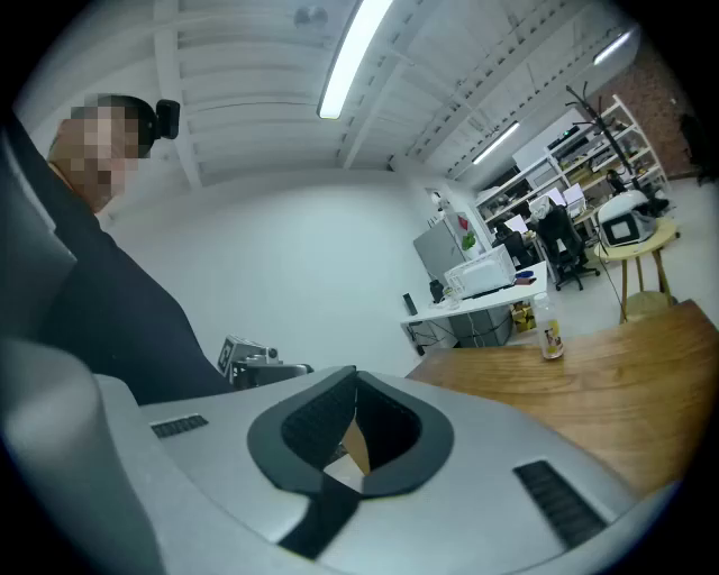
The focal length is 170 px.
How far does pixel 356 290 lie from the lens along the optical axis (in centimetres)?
157.4

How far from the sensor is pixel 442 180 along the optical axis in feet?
8.207

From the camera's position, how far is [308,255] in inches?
58.26

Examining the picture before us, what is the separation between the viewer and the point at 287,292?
52.22 inches

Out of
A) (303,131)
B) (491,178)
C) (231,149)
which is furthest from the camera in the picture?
(491,178)

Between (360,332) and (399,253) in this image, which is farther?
(399,253)

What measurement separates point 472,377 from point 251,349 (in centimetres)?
62.6

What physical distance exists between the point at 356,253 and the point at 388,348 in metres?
0.978

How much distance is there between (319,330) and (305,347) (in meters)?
0.179

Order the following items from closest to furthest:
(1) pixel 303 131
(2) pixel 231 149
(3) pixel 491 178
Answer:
(2) pixel 231 149
(1) pixel 303 131
(3) pixel 491 178

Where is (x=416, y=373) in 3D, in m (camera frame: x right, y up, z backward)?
(0.251, -0.379, -0.675)

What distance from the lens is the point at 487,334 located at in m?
1.508

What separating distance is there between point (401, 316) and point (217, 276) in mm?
1706

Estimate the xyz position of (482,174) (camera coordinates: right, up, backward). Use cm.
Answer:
(290.1, 263.3, -303.3)

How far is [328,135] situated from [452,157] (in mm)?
2731

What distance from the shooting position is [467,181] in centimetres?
333.6

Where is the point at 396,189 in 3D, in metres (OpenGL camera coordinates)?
(0.536, 1.406, -2.224)

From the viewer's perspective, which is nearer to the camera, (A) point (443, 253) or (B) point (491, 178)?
(A) point (443, 253)

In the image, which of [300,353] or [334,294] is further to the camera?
[334,294]

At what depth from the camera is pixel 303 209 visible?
5.193 ft

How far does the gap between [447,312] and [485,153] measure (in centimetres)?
321.0

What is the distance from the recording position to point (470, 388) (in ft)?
1.392

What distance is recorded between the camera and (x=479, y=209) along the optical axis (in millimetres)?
3101
